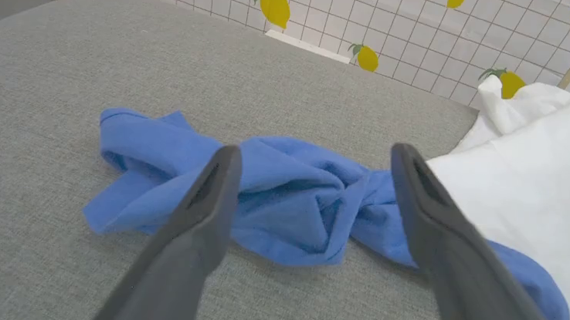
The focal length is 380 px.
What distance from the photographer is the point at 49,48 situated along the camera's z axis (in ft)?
1.084

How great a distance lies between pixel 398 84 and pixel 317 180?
26.5cm

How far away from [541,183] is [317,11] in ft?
2.388

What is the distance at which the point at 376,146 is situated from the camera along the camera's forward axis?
12.06 inches

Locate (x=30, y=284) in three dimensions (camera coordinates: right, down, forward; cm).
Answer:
(-11.8, 5.7, 18.1)

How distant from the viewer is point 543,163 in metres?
0.303

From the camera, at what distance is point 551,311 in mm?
190

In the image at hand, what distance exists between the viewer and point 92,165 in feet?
0.779

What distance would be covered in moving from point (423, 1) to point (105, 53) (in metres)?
0.711

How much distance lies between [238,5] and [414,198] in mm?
961

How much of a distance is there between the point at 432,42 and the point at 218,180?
88.4 cm

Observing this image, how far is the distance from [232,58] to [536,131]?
0.952 ft

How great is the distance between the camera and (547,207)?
10.79 inches

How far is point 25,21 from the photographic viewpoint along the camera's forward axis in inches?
14.32

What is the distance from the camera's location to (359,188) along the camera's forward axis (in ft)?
0.686

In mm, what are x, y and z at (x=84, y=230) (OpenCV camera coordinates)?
(-105, 37, 205)

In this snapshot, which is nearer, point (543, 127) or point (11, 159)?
point (11, 159)

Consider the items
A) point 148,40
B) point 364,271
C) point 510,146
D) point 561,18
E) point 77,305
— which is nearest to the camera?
point 77,305

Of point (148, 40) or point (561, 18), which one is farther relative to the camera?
point (561, 18)

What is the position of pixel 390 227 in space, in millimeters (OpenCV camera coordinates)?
(61, 38, 219)

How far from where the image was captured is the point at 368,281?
21.4cm

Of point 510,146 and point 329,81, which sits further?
point 329,81

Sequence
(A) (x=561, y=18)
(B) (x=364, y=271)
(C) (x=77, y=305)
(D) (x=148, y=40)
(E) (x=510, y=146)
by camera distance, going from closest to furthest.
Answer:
1. (C) (x=77, y=305)
2. (B) (x=364, y=271)
3. (E) (x=510, y=146)
4. (D) (x=148, y=40)
5. (A) (x=561, y=18)
